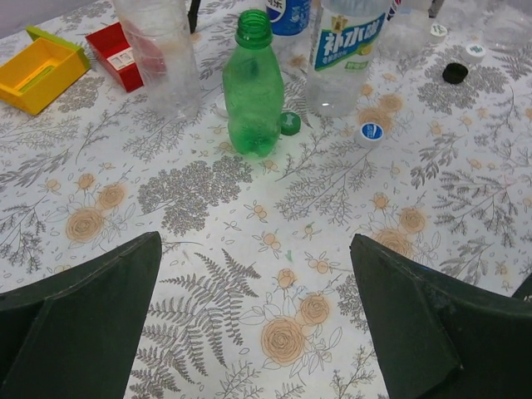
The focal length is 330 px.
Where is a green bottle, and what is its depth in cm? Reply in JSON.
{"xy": [253, 87], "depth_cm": 29.3}
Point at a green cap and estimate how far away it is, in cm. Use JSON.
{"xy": [291, 120], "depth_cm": 40.1}
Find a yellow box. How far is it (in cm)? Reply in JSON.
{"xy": [46, 61], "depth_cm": 46.0}
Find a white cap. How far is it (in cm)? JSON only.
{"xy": [474, 53], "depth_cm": 46.5}
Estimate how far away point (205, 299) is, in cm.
31.2
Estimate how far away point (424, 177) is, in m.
0.379
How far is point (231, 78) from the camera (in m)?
0.297
